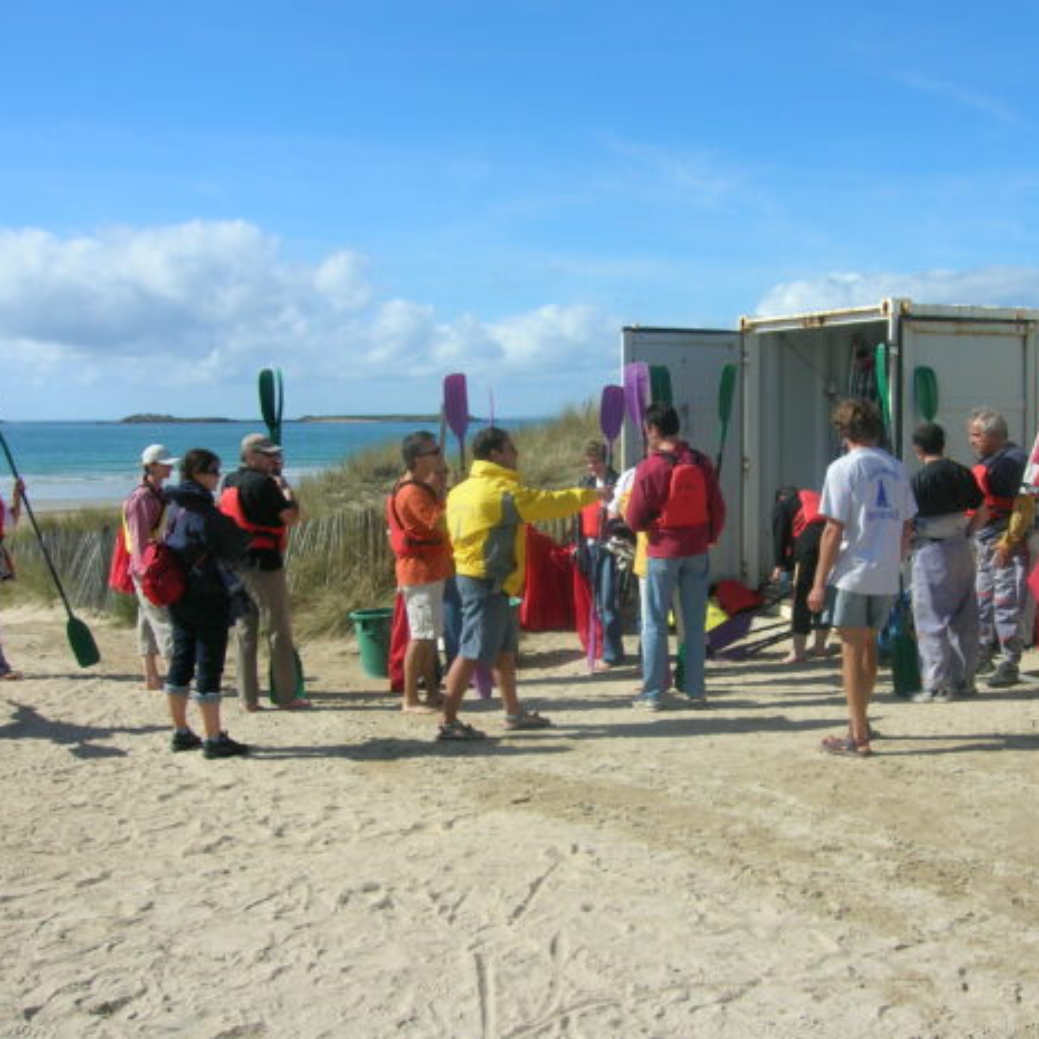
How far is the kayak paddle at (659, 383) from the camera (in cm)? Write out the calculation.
Opposite edges: (660, 364), (662, 405)
True span ≈ 30.9 cm
Span in the image = √((662 - 660)² + (405 - 364)²) = 41 px
Focal length ≈ 1260 px
Depth = focal length · true span / span in the image = 1260 · 30.9 / 41 = 949.6 cm
